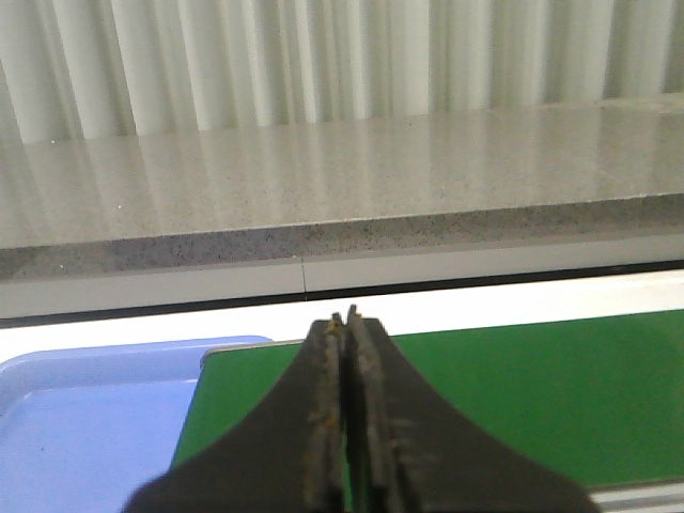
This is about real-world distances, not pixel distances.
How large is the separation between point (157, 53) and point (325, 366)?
1043 mm

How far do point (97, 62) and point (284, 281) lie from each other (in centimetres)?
69.6

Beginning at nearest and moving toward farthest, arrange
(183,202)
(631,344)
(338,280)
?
(631,344)
(338,280)
(183,202)

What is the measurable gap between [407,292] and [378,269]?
47 mm

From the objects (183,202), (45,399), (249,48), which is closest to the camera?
(45,399)

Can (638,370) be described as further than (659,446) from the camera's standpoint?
Yes

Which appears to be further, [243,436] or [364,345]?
[364,345]

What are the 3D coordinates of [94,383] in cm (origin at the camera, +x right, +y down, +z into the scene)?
(-22.4, 13.5, 47.6)

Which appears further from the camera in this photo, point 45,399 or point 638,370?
point 45,399

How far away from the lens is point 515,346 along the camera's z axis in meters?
0.37

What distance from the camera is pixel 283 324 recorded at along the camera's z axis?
21.95 inches

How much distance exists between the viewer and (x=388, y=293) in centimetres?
60.9

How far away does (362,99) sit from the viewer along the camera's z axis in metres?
1.07

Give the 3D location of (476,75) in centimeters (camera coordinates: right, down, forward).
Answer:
(26.9, -31.8, 106.4)

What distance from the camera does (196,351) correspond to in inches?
18.66

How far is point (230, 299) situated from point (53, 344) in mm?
184

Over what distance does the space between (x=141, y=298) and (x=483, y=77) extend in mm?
796

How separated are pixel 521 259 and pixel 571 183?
4.35 inches

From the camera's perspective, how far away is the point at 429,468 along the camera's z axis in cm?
6.2

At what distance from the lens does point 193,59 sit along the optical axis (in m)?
1.01

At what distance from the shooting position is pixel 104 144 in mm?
1013

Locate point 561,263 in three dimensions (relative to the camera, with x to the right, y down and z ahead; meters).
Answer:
(0.250, 0.035, 0.603)

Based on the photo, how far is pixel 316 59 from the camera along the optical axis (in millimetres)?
1030
